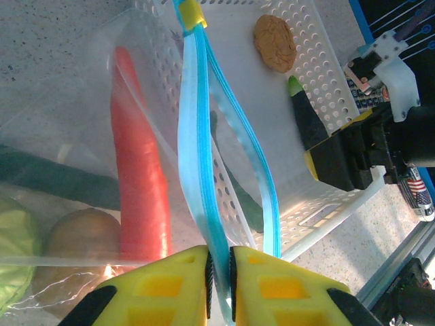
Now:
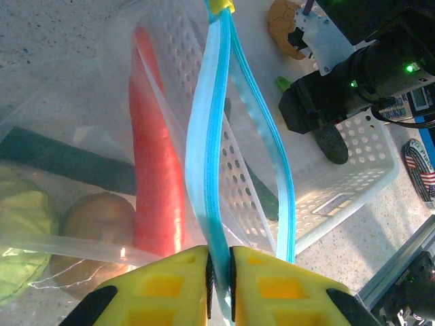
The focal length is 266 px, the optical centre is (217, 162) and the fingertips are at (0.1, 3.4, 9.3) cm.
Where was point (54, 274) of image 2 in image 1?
[36, 294]
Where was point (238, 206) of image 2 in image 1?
[225, 219]
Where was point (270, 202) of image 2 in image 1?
[256, 214]
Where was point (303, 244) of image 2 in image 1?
[291, 255]
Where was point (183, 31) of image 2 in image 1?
[167, 47]
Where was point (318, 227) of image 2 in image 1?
[305, 238]
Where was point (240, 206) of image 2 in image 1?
[227, 220]
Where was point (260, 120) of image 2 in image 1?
[239, 129]
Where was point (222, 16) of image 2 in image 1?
[196, 31]
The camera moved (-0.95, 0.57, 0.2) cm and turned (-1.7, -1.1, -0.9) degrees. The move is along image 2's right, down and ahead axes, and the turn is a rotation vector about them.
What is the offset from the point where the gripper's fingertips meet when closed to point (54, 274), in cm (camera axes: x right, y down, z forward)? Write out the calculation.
Same point in image 1: (36, 294)
Lens distortion: small
Without the rotation = (36, 294) rotated by (1.7, 1.1, 0.9) degrees = (44, 280)
Disparity in x = 44 - 54 = -10 px
Pixels from centre = 44 - 217 = -173 px
Depth = (focal length · move right - pixels from centre · move ahead) / disparity = (266 · (-0.95) - (-173) · 0.2) / (-10) = (-252.7 - (-34.6)) / (-10) = -218.1 / (-10) = 21.8 cm
Right of the camera ≈ -13.6 cm
Down from the camera ≈ 9.3 cm
From the fingertips = (right, down, depth) - fingertips = (-13.6, 9.3, 21.8) - (0.1, 3.4, 9.3) = (-13.7, 5.9, 12.5) cm
Would the fingertips close on that exact spot? no
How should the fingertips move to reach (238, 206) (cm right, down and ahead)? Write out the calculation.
Same point in image 1: (225, 219)
Lens distortion: small
Without the rotation = (225, 219) rotated by (1.7, 1.1, 0.9) degrees = (229, 211)
Disparity in x = 229 - 238 = -9 px, too small to triangulate
Estimated depth ≈ 26.1 cm
Right of the camera = (x - centre x) · depth / focal length = (238 - 217) · 26.1 / 266 = 2.1 cm
Down from the camera = (y - centre y) · depth / focal length = (206 - 162) · 26.1 / 266 = 4.3 cm
From the fingertips = (right, down, depth) - fingertips = (2.1, 4.3, 26.1) - (0.1, 3.4, 9.3) = (2.0, 0.9, 16.8) cm
Would the fingertips close on that exact spot? no
